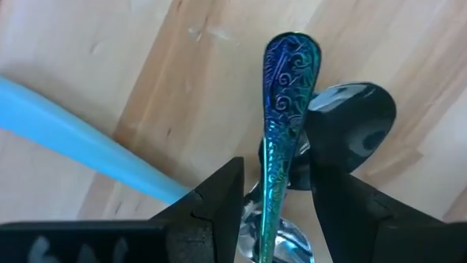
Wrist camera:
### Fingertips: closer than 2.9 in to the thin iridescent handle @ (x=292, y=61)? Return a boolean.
True

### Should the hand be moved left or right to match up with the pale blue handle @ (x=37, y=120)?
left

